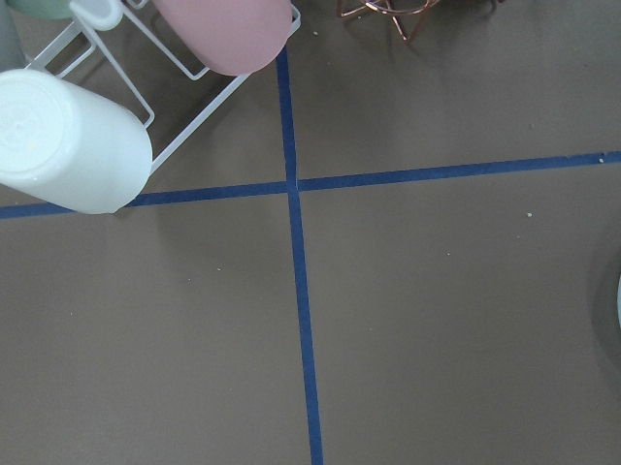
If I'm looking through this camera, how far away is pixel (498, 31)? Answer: It's about 38.4 cm away.
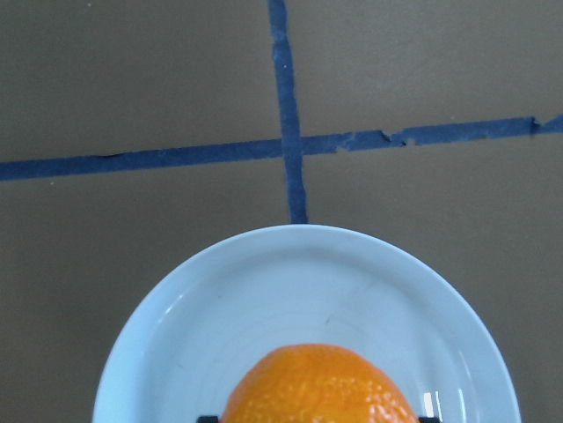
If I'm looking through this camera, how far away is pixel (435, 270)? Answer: It's about 20.3 cm away.
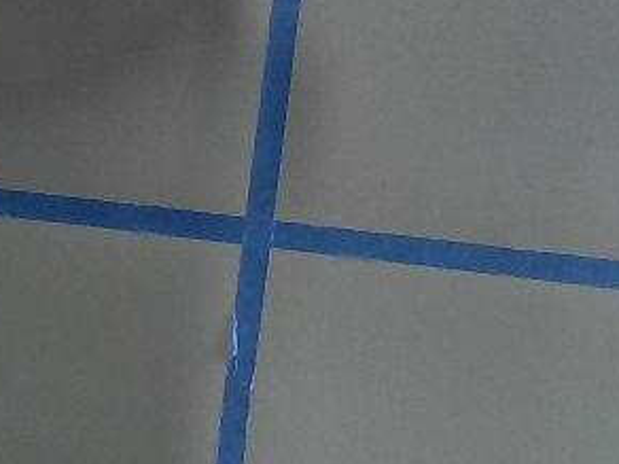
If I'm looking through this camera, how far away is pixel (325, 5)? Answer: It's about 34.7 cm away.
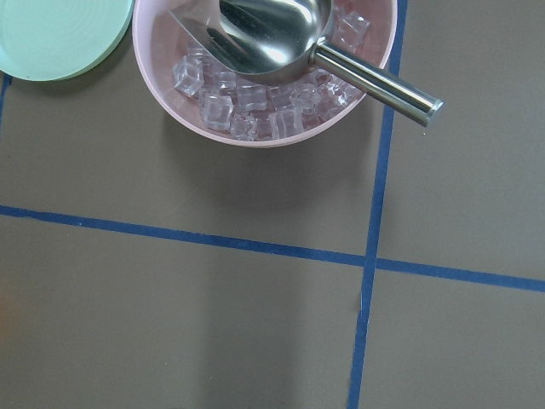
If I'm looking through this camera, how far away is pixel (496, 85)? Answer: It's about 36.5 cm away.
